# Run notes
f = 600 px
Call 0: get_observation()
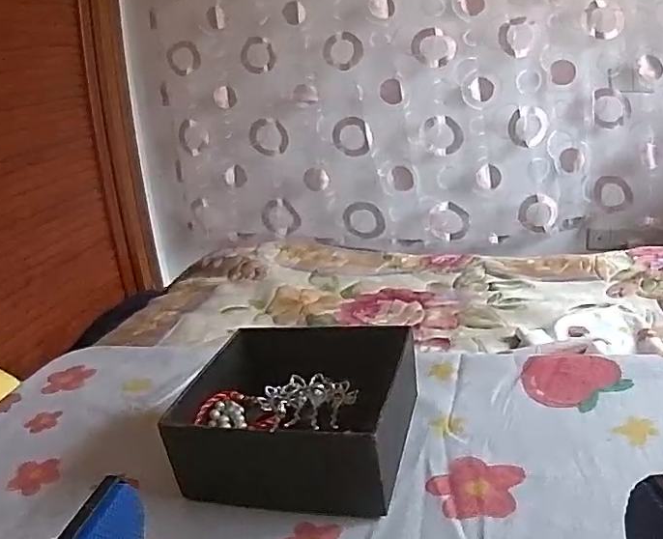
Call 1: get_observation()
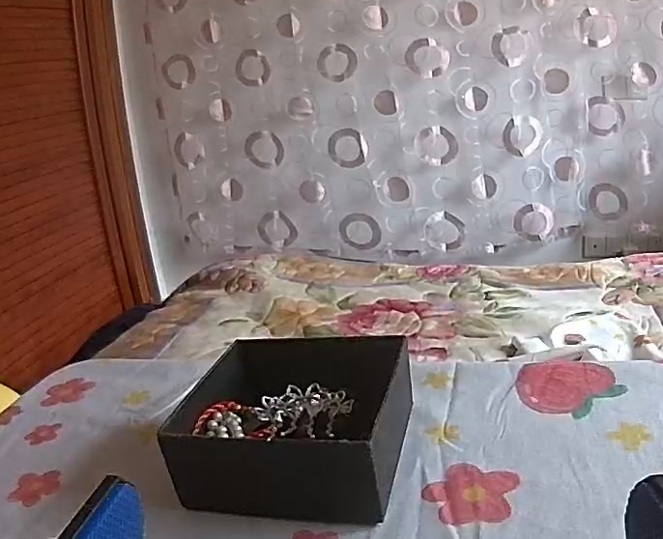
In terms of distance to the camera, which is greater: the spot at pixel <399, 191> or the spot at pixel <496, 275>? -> the spot at pixel <399, 191>
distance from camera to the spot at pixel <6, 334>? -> 1.06 meters
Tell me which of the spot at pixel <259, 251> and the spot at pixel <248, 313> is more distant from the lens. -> the spot at pixel <259, 251>
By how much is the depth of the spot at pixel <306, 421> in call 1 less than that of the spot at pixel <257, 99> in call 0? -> 1.87 meters
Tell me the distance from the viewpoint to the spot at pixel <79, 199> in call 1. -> 1.32 meters
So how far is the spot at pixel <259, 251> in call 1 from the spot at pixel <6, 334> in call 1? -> 1.42 meters
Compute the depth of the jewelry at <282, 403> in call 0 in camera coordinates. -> 0.37 meters
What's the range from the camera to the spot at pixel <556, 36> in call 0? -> 1.88 meters
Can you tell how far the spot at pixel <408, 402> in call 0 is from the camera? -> 0.38 meters
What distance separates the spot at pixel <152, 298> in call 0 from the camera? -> 1.41 meters
